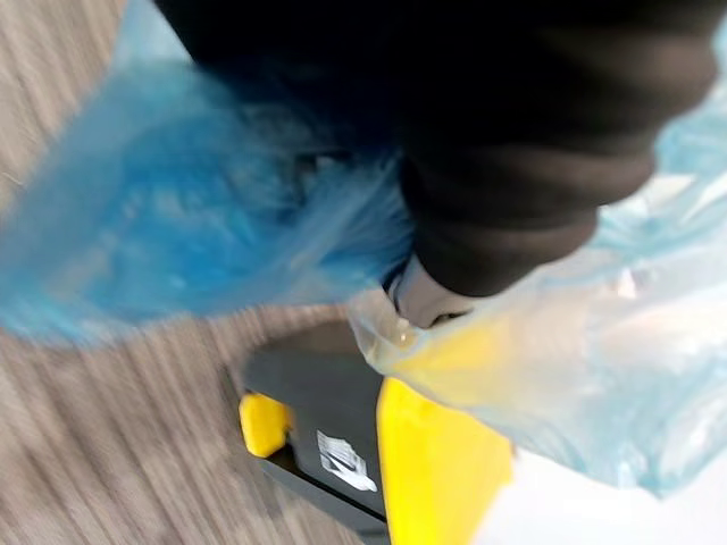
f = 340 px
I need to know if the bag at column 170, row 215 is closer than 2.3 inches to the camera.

No.

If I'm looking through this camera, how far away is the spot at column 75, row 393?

Relative to the camera, the spot at column 75, row 393 sits at a depth of 19.6 inches.

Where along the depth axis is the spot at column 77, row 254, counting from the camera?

The spot at column 77, row 254 appears at a camera distance of 3.7 inches.

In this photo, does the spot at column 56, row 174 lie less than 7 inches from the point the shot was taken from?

Yes.

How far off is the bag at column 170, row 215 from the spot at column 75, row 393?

The distance of the spot at column 75, row 393 from the bag at column 170, row 215 is about 22.9 inches.

